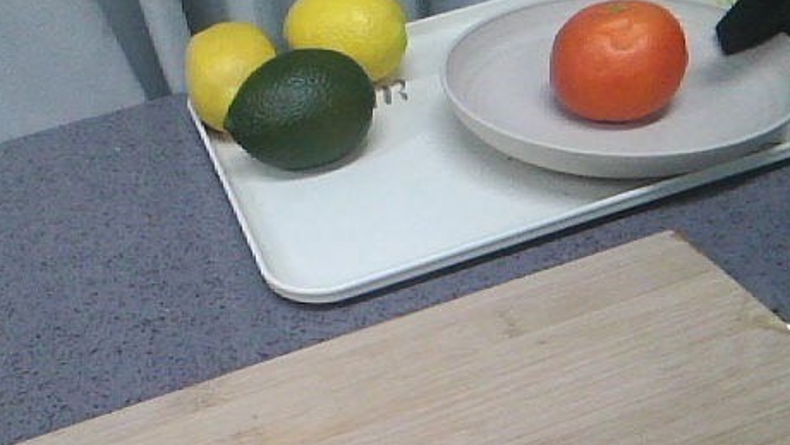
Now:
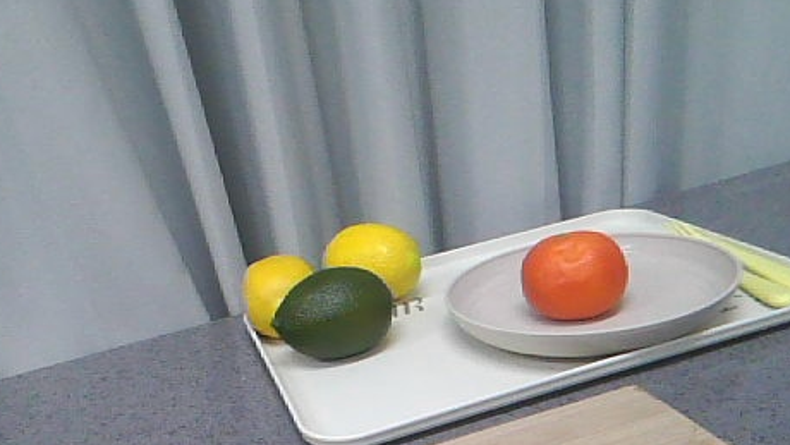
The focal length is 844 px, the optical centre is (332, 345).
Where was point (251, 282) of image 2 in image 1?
[196, 59]
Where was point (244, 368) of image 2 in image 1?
[191, 174]
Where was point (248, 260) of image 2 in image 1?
[190, 22]
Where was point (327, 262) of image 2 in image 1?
[289, 34]
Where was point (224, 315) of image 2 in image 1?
[163, 93]
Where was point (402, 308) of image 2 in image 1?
[382, 95]
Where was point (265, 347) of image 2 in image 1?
[214, 146]
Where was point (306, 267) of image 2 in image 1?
[265, 44]
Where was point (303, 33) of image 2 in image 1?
out of view
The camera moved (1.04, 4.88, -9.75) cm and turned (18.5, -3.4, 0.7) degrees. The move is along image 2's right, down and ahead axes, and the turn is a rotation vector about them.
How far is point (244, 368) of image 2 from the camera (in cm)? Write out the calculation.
Match in image 1: (191, 174)
Lens distortion: small
Without the rotation = (191, 174) rotated by (-18.5, 3.4, -0.7) degrees = (243, 451)
Shift in y = 451 − 368 = 83 px
Pixels from centre = 451 − 345 = 106 px
Depth = (focal length × move down − pixels from centre × move ahead) ÷ shift = (844 × 4.88 − 106 × (-9.75)) ÷ 83 = (4118.72 − (-1033.5)) ÷ 83 = 5152.22 ÷ 83 = 62.1 cm
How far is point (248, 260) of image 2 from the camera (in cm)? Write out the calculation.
Match in image 1: (190, 22)
Lens distortion: small
Without the rotation = (190, 22) rotated by (-18.5, 3.4, -0.7) degrees = (247, 312)
Shift in y = 312 − 260 = 52 px
Pixels from centre = 312 − 345 = -33 px
Depth = (focal length × move down − pixels from centre × move ahead) ÷ shift = (844 × 4.88 − (-33) × (-9.75)) ÷ 52 = (4118.72 − 321.75) ÷ 52 = 3796.97 ÷ 52 = 73.0 cm
